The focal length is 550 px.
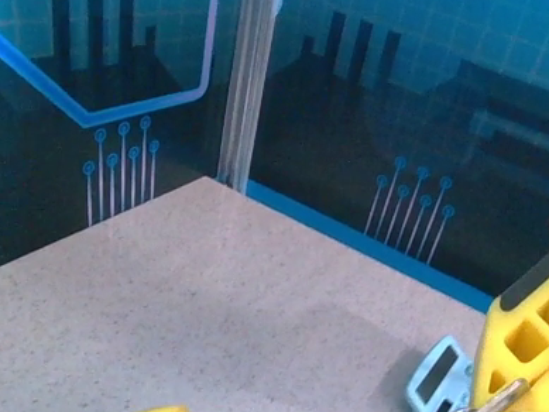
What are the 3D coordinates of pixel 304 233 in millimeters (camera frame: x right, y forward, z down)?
(45, 824, 42)

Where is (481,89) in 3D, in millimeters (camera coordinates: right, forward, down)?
(268, 694, -151)

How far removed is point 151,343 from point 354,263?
0.32 m

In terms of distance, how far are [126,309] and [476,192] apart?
0.48m

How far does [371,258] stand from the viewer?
0.86 m

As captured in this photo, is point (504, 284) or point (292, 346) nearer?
point (292, 346)

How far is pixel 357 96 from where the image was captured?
0.80m

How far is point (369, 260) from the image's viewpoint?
792 mm

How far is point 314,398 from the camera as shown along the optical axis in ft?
1.81

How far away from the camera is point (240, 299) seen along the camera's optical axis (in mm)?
668

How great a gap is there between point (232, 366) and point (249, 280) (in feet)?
0.50

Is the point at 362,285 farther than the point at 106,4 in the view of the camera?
Yes

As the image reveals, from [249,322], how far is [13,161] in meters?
0.31

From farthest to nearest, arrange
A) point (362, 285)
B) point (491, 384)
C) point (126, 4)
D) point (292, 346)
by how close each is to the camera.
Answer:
point (362, 285) > point (126, 4) > point (292, 346) > point (491, 384)

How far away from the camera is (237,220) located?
82.4 cm

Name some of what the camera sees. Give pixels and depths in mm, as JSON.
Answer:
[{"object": "key", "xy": [503, 398], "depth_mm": 141}]

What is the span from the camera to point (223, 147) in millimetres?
927

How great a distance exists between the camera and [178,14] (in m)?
0.73
